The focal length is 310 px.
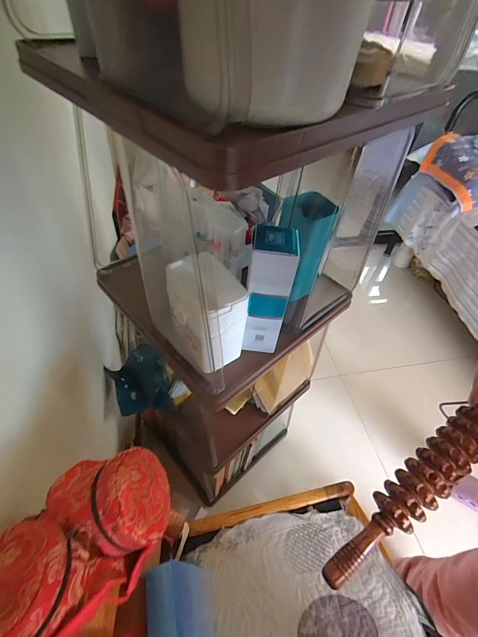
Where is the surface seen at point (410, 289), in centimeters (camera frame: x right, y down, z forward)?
(93.7, -15.6, 169.6)

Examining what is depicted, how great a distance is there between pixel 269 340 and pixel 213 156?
0.317 metres

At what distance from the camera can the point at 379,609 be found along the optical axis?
1.653 ft

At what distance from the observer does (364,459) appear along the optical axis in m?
1.151

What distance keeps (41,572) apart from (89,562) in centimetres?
4.3

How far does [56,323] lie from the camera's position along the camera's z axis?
0.622 meters

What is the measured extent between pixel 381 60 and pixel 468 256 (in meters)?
1.254

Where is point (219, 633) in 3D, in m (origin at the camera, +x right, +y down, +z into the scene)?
(-0.029, 0.487, 0.480)

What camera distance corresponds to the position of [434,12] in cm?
28.6

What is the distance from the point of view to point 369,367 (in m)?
1.349

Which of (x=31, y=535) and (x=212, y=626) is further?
(x=212, y=626)

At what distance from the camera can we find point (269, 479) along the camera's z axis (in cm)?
111.0

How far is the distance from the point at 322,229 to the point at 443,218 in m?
1.237

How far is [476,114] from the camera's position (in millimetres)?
1395

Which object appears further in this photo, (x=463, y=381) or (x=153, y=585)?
(x=463, y=381)

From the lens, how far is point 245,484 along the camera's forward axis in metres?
1.085

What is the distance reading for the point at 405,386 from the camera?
130.3cm

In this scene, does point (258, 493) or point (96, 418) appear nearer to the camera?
point (96, 418)

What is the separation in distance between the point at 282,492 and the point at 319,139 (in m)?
1.134

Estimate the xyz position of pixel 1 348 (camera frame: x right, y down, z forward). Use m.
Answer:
(-0.422, 0.054, 0.553)

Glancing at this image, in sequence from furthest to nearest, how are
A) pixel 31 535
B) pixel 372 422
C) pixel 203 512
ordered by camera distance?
pixel 372 422 → pixel 203 512 → pixel 31 535

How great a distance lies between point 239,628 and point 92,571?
0.387 metres

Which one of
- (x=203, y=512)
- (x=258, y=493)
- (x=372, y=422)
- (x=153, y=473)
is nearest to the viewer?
(x=153, y=473)
